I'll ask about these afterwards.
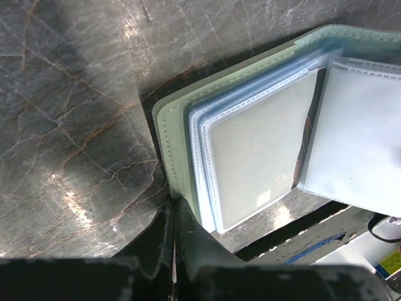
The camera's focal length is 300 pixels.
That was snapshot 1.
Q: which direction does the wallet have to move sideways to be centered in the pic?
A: left
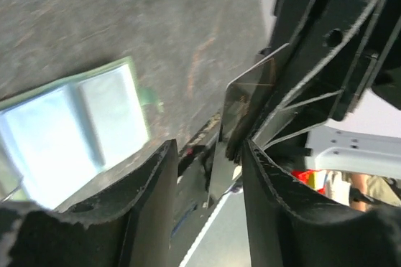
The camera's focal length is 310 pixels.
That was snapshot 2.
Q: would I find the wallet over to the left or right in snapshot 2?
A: left
